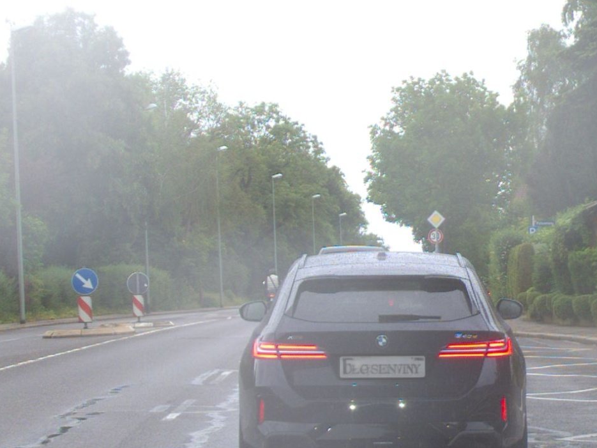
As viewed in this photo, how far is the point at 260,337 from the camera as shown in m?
13.3

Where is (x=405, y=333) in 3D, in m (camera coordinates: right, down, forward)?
(0.64, 0.65, 13.09)

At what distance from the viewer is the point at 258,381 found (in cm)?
1318

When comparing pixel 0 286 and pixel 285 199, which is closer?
pixel 285 199

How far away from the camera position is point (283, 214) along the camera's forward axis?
13276 millimetres

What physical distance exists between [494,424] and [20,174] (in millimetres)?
62360

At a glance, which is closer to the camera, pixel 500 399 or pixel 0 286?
pixel 500 399

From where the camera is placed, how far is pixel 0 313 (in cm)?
7668

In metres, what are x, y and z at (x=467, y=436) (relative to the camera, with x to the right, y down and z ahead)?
(1.02, 1.27, 13.14)

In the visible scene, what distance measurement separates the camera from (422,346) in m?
13.1

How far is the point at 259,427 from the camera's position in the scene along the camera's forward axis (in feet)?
43.2

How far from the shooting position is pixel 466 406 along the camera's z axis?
1313cm

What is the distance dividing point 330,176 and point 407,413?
1.49 m

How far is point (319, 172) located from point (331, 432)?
1554 mm

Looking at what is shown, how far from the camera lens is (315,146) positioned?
43.3ft

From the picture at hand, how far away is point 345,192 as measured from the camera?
13.2 m

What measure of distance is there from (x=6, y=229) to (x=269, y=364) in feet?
201

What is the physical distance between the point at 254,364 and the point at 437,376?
3.63 ft

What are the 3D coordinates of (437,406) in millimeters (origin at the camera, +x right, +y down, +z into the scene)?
(833, 1088, 13153)

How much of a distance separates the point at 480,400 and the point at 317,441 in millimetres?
1011
